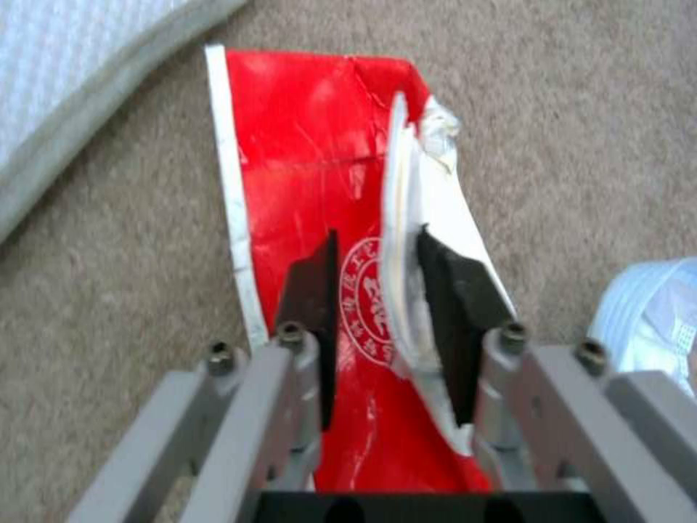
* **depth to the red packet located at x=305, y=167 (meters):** 0.147
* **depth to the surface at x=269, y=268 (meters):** 0.138
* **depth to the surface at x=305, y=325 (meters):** 0.089
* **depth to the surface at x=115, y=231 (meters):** 0.139
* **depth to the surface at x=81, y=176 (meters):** 0.142
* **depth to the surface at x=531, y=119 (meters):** 0.213
